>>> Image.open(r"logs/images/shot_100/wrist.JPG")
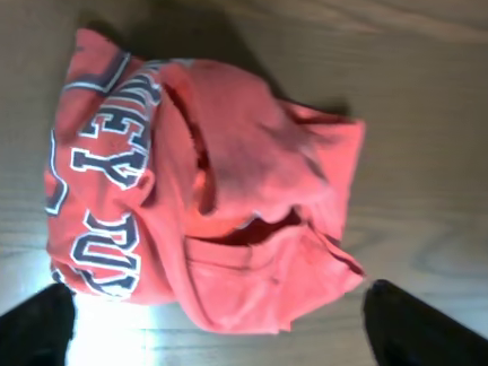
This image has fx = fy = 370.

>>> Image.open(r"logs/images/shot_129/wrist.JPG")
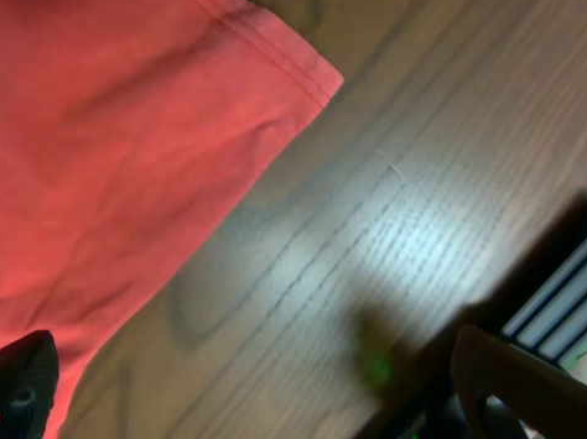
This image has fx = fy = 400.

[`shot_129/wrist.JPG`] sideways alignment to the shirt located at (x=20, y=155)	left 14.0cm
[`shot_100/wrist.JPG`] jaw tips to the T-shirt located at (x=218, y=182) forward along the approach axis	11.0cm
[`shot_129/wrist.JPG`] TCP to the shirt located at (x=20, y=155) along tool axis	16.1cm
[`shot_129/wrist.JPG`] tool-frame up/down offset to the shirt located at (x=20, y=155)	up 0.4cm
